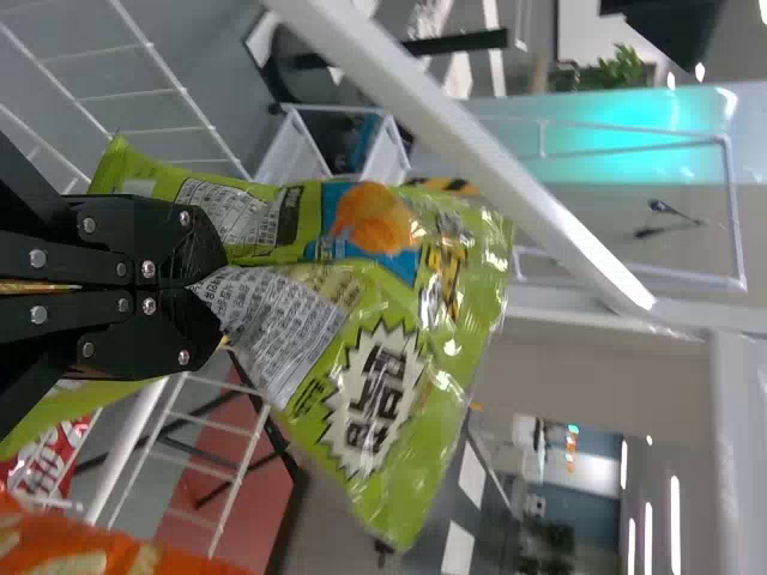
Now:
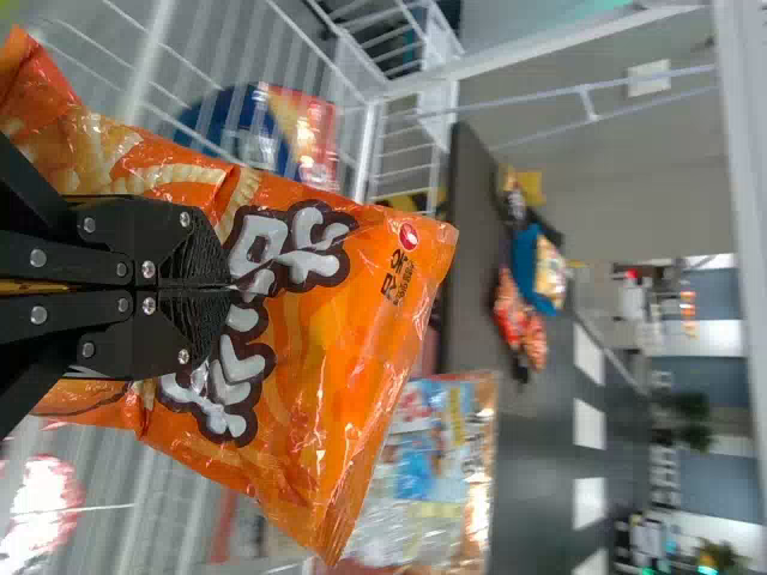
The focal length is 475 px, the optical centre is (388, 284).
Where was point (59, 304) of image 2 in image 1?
on the gripper
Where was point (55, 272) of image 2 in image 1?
on the gripper
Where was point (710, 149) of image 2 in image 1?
[624, 339]
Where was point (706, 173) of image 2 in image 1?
[616, 359]
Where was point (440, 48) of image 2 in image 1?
[386, 158]
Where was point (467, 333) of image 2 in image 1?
[331, 503]
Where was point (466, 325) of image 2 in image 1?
[332, 493]
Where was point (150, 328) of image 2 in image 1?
on the gripper
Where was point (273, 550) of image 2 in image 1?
out of view
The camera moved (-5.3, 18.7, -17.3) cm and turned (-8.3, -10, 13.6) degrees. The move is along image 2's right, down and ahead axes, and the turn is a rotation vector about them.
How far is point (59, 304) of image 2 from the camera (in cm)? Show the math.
Same point in image 1: it moves with the camera, so can't triangulate
Depth ≈ 10.3 cm
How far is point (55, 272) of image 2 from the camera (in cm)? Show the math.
Same point in image 1: it moves with the camera, so can't triangulate
Depth ≈ 10.2 cm
